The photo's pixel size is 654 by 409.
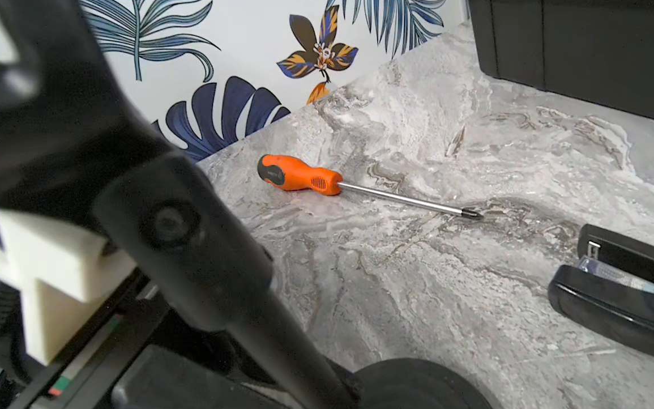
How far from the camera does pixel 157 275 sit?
0.09 meters

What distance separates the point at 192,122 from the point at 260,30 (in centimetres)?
16.8

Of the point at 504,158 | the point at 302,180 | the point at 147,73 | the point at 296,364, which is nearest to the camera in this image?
the point at 296,364

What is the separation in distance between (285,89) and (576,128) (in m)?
0.47

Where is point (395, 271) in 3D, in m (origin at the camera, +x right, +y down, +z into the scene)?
(0.053, 0.048, 0.282)

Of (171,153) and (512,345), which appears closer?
(171,153)

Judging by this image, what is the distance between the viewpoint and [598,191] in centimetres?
26.0

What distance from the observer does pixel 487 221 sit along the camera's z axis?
28.2cm

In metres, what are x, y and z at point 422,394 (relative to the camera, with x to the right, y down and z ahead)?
(0.049, 0.091, 0.181)

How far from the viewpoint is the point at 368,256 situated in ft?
1.00

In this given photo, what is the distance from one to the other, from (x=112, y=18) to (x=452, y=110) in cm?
45.4

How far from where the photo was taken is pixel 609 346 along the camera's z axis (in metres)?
0.17

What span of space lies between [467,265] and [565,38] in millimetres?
231

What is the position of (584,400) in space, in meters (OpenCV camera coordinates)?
(0.128, 0.091, 0.162)

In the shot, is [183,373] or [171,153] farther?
[183,373]

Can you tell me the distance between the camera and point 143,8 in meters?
0.58

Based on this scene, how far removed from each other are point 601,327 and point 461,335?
78 millimetres

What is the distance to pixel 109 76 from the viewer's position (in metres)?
0.07

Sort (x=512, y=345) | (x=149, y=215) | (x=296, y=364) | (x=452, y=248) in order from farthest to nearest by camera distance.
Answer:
1. (x=452, y=248)
2. (x=512, y=345)
3. (x=296, y=364)
4. (x=149, y=215)

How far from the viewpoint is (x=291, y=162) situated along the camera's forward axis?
418 mm

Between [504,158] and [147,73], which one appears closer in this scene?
[504,158]

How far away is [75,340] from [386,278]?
0.19 meters

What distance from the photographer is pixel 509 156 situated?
13.12 inches
